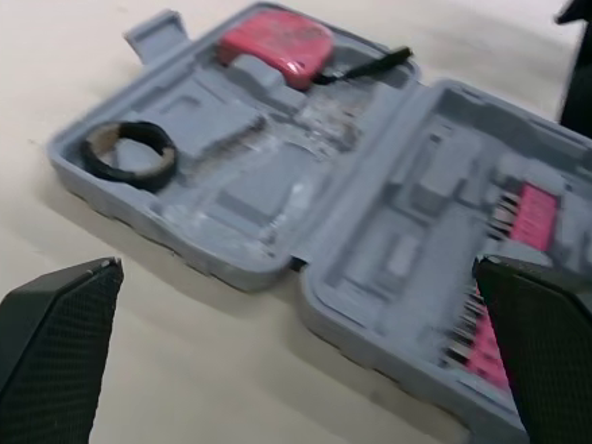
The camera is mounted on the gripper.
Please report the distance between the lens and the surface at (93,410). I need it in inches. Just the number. 3.4
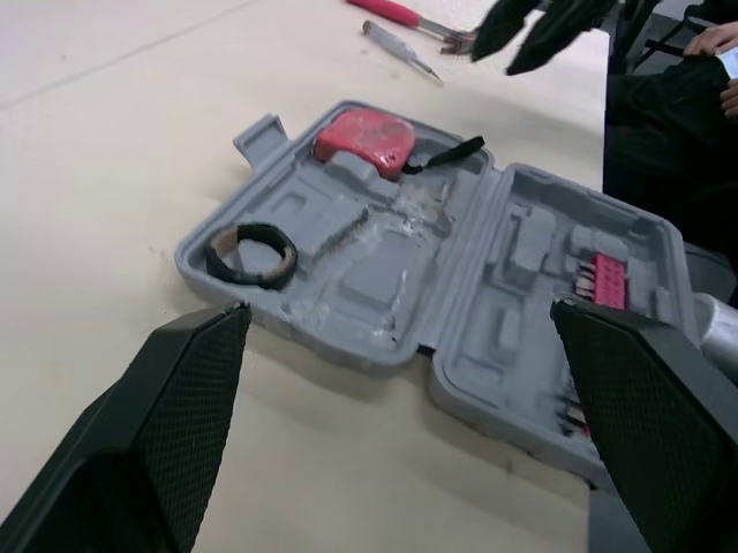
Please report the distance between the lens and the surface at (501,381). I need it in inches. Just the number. 7.6
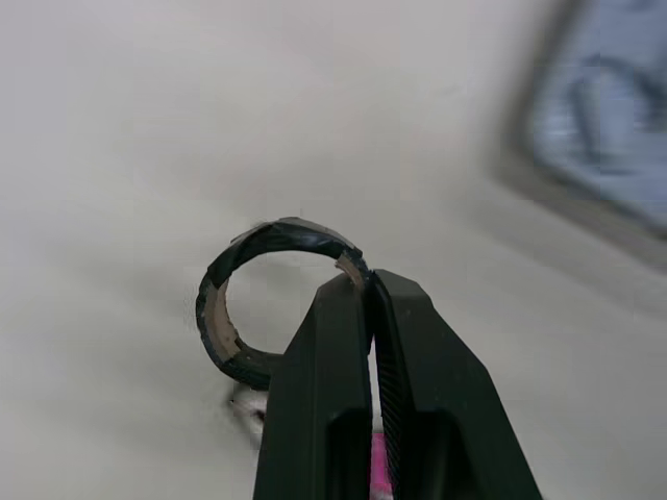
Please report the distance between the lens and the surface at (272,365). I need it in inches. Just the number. 3.6
